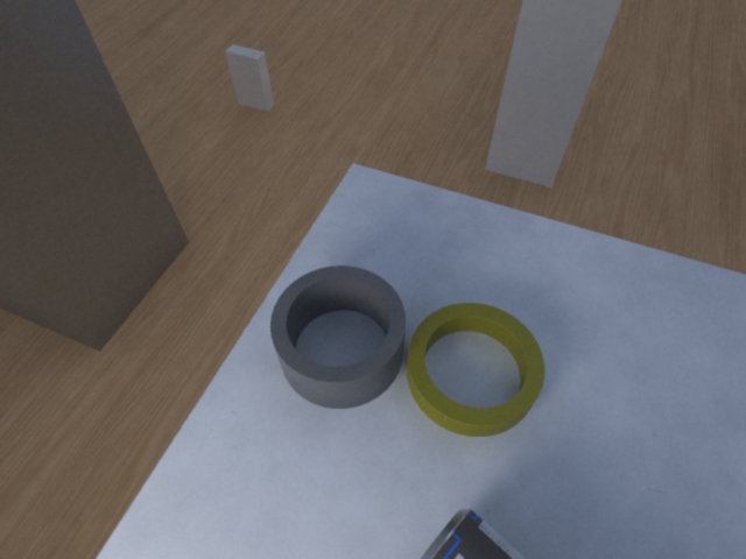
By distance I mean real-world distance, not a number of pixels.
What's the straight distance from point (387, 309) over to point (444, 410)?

3.3 in

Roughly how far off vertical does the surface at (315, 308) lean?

0 deg

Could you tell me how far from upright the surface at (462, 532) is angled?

66 deg

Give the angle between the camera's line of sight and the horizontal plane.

54 deg

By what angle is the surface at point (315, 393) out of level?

90 deg

